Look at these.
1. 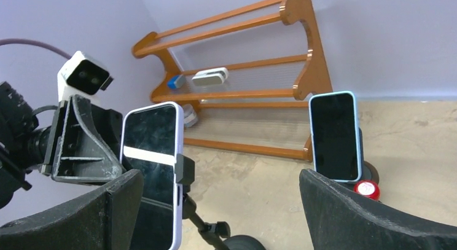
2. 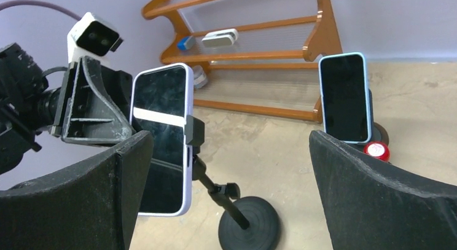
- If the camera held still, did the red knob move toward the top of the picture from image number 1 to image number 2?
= yes
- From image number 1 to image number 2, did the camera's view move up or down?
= down
